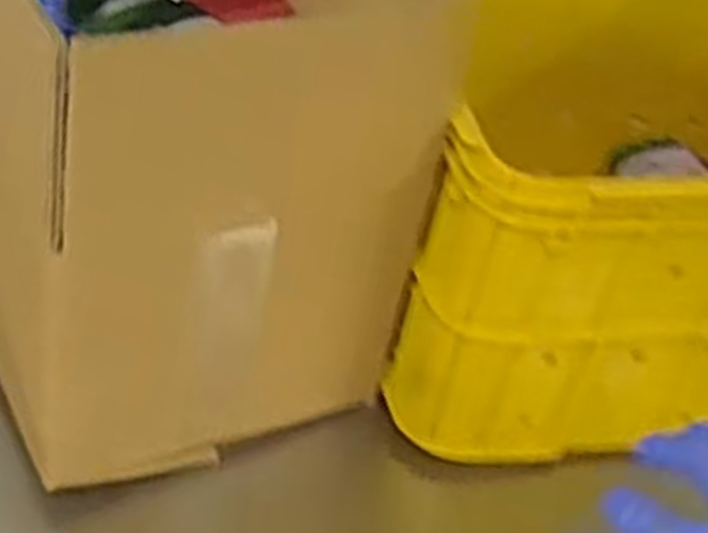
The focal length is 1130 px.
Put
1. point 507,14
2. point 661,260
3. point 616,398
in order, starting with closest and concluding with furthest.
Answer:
point 661,260, point 616,398, point 507,14

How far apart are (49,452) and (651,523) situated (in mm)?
437

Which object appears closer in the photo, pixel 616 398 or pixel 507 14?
pixel 616 398

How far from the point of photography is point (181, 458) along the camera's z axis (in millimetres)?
809

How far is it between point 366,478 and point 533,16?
390 millimetres

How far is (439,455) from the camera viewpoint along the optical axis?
843mm

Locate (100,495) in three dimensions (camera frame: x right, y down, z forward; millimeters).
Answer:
(-183, 165, 792)

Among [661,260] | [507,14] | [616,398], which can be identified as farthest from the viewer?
[507,14]

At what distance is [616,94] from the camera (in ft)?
3.427

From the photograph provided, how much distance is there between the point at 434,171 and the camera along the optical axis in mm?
755

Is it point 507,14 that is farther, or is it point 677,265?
point 507,14

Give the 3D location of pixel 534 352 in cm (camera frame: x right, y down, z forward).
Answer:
(12.2, 5.9, 78.4)

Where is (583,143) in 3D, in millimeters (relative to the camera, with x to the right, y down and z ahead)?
(201, -108, 1030)

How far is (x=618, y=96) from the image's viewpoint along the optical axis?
3.426 feet

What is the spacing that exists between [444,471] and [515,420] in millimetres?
92

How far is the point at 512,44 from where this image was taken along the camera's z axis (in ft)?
3.074

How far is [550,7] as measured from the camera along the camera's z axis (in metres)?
0.932

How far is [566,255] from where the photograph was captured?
0.720 meters

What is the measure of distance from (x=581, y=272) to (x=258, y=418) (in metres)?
0.259

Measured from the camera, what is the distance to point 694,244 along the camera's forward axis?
0.741m

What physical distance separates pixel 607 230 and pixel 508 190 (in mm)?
68

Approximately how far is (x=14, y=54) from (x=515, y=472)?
1.591 feet
